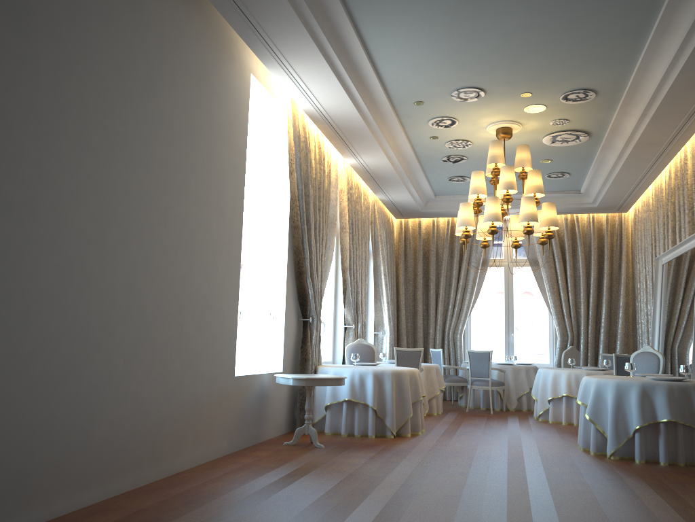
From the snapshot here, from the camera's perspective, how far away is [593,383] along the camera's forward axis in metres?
6.80

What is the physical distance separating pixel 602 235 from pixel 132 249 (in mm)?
11054

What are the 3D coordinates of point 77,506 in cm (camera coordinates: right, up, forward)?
(-176, -159, 392)

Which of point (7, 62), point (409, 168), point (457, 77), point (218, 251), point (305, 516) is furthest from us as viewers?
point (409, 168)

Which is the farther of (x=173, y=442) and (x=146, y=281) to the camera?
(x=173, y=442)

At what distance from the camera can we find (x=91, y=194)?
408cm

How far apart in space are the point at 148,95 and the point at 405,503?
144 inches

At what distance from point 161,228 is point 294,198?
299 centimetres

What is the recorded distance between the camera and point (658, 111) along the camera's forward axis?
737 cm

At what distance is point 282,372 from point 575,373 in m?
4.77

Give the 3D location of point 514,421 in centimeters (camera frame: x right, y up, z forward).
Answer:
(266, -255, 960)

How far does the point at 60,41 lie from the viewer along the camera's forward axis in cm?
381

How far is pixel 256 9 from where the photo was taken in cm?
539

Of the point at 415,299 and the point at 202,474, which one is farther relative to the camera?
the point at 415,299

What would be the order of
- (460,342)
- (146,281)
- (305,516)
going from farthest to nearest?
(460,342) > (146,281) > (305,516)

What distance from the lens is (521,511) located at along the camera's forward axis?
420cm

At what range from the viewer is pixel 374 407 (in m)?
7.41

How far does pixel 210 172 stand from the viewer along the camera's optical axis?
5712 mm

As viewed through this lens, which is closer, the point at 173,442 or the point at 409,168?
the point at 173,442

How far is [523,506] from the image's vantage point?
4.34 meters

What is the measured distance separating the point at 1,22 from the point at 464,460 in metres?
5.30

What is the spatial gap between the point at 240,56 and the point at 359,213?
15.4ft

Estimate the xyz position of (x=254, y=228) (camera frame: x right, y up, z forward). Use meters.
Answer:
(-1.22, 0.42, 7.87)
